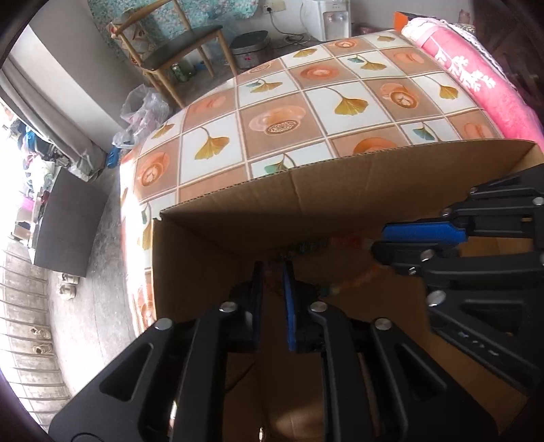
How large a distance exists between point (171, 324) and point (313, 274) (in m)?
0.131

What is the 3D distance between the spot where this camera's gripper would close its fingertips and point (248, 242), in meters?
0.038

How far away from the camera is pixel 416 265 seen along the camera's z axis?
0.314 ft

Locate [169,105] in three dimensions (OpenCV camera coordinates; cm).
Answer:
(-65.5, -69.7, 105.7)

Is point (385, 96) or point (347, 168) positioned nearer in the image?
point (347, 168)

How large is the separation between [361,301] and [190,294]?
0.452ft

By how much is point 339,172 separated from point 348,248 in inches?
3.82

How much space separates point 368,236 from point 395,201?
0.157 ft

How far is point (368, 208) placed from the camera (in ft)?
0.454

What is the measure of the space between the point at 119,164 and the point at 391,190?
4.807ft

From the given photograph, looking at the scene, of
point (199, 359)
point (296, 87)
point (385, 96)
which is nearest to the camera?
point (199, 359)

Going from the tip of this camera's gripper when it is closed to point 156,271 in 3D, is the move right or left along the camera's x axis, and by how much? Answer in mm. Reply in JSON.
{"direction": "left", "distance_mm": 56}

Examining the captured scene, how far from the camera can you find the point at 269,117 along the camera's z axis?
0.261 meters

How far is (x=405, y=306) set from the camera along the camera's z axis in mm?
148

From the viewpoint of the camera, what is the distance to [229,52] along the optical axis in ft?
2.711

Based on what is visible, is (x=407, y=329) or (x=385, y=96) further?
(x=385, y=96)

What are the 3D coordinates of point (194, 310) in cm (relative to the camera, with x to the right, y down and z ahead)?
(-4.4, 5.2, 10.2)

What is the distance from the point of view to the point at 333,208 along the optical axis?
131mm

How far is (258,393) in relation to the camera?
14.4 cm

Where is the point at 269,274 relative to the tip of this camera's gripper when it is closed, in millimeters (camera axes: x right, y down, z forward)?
(-3, 16, 50)

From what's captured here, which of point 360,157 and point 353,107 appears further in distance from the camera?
point 353,107

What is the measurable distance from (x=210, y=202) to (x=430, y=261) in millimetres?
122

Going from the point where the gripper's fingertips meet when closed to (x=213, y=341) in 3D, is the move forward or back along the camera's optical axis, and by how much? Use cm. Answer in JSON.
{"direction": "back", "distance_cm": 7.1}

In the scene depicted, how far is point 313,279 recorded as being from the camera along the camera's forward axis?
0.568 feet

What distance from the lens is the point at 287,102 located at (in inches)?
10.49

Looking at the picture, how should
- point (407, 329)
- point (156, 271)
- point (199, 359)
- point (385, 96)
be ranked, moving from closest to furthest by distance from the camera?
1. point (199, 359)
2. point (156, 271)
3. point (407, 329)
4. point (385, 96)

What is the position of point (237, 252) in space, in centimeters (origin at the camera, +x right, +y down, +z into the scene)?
(-3.1, 3.0, 17.5)
